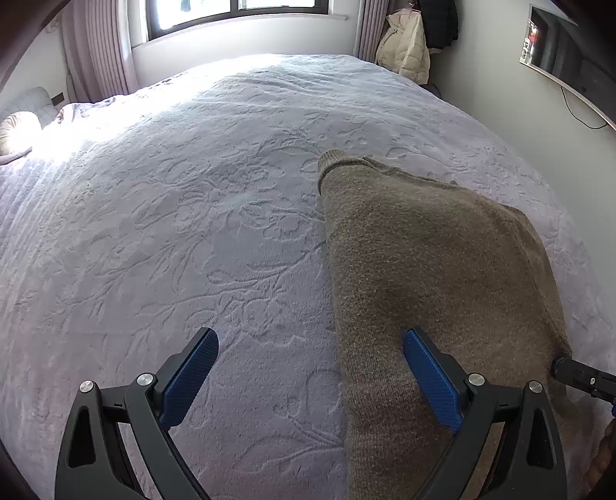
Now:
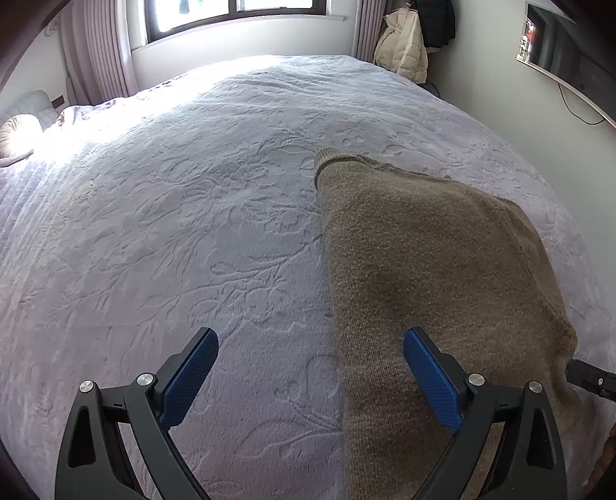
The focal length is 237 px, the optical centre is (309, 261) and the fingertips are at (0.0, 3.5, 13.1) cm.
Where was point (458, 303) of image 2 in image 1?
[466, 319]
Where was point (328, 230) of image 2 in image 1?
[334, 239]
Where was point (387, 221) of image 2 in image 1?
[396, 232]
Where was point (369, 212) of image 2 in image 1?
[378, 222]
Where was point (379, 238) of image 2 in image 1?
[389, 250]
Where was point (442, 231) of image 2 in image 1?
[452, 244]
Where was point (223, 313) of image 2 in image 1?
[220, 325]
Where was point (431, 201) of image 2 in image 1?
[442, 211]
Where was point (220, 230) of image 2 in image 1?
[217, 235]
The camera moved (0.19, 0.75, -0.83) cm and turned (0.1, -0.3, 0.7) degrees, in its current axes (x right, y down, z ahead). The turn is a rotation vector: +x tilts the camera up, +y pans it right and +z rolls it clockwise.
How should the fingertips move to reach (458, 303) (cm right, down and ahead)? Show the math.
In image 1: (466, 319)
Lens distortion: too large to triangulate
Estimated depth ≈ 11.6 cm
Right of the camera ≈ 8.6 cm
Down from the camera ≈ 2.4 cm
Offset = (right, down, depth) - fingertips = (8.6, 2.4, 11.6) - (0.0, 3.5, 13.1) = (8.6, -1.1, -1.5) cm
If I closed now, would that point be between the fingertips? no
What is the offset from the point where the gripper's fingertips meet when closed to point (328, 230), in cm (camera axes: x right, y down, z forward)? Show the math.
In image 1: (334, 239)
Lens distortion: small
Without the rotation = (334, 239) rotated by (-0.1, 0.3, -0.7) degrees = (335, 239)
Disparity in y = 239 - 230 = 9 px, too small to triangulate
Estimated depth ≈ 15.7 cm
Right of the camera = (x - centre x) * depth / focal length = (328 - 309) * 15.7 / 237 = 1.3 cm
Down from the camera = (y - centre y) * depth / focal length = (230 - 261) * 15.7 / 237 = -2.1 cm
Offset = (right, down, depth) - fingertips = (1.3, -2.1, 15.7) - (0.0, 3.5, 13.1) = (1.3, -5.6, 2.6) cm
If I closed now, would that point be between the fingertips? no
